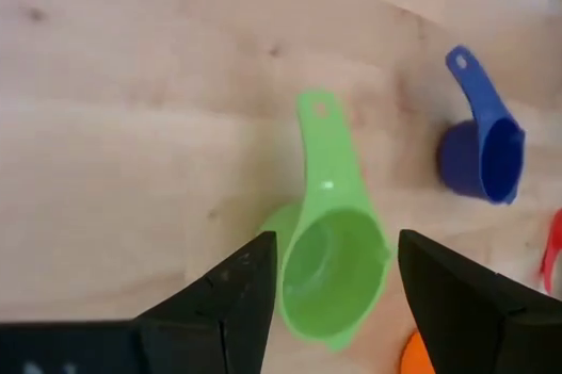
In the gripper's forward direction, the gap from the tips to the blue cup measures 0.171 meters.
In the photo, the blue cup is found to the right of the gripper.
